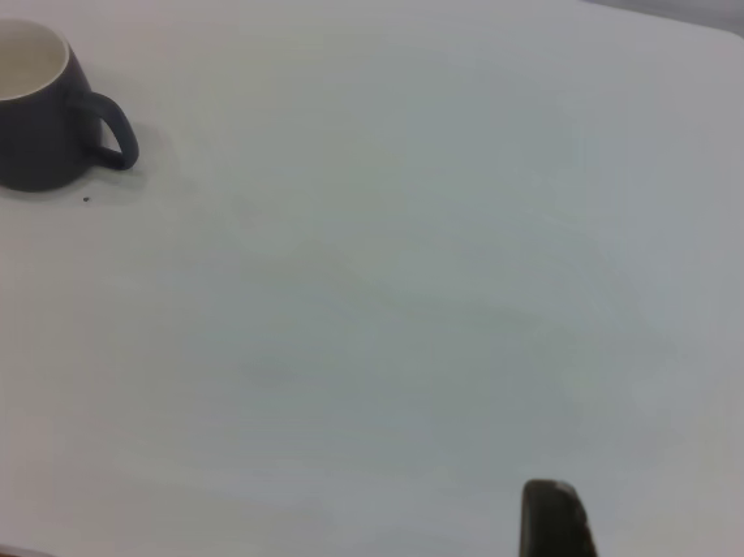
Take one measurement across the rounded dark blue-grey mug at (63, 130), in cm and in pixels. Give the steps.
Physical size ≈ 10.1 cm
Opposite edges: (63, 37), (63, 185)
Size in pixels = 185 − 37 = 148 px
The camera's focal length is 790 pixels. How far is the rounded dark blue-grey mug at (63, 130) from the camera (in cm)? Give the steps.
Depth = focal length × physical size / size in pixels = 790 × 10.1 / 148 = 53.9 cm
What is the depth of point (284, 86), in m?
0.645
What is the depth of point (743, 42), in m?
0.731
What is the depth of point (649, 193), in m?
0.626
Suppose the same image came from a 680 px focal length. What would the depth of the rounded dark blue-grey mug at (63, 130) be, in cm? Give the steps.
Depth = focal length × physical size / size in pixels = 680 × 10.1 / 148 = 46.4 cm
